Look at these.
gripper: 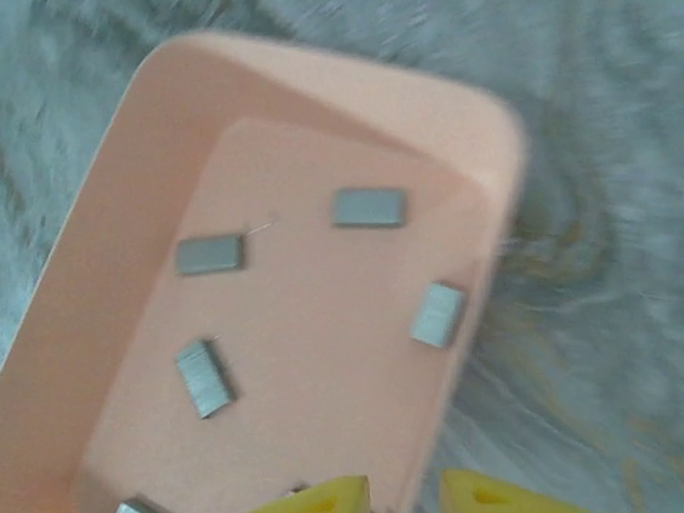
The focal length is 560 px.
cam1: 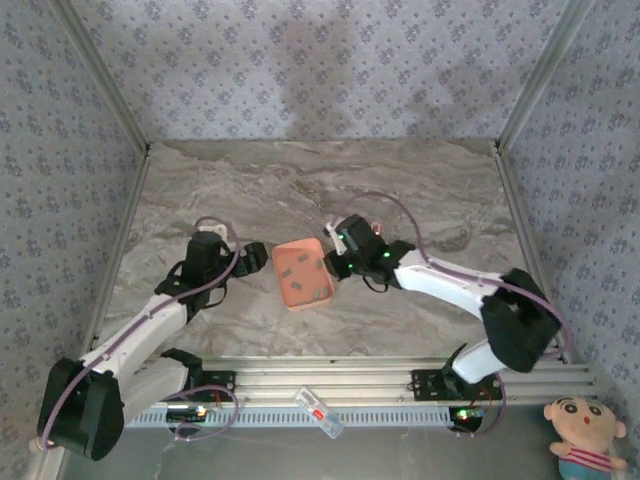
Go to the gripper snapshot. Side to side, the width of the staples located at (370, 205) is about 14 mm.
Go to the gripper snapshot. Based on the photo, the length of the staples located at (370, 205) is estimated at 26 mm.
